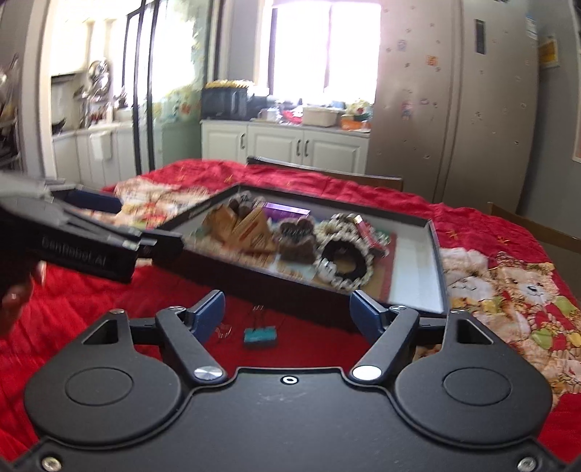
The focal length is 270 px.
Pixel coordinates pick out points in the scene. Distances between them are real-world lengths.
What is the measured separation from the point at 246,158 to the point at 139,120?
87.5cm

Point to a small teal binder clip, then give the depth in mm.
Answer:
(260, 336), 206 mm

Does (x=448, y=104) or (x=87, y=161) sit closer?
(x=448, y=104)

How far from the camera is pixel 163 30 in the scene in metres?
1.575

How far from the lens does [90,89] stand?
103.92 inches

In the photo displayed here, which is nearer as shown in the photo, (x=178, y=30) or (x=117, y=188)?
(x=117, y=188)

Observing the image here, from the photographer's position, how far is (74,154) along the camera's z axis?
2.623 m

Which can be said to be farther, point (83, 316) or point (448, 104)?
point (448, 104)

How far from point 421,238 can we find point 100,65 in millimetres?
4217

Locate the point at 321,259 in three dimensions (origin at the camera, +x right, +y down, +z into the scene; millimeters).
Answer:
(37, 34, 302)

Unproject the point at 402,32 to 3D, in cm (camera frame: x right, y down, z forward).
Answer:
(56.6, -97.4, 99.4)

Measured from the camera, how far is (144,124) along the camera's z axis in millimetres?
1690

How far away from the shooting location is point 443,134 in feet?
3.721

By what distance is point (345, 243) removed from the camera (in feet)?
1.008

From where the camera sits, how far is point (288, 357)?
7.72 inches

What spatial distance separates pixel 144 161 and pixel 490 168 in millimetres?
2256

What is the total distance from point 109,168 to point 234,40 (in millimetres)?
1876

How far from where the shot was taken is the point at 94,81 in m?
2.599
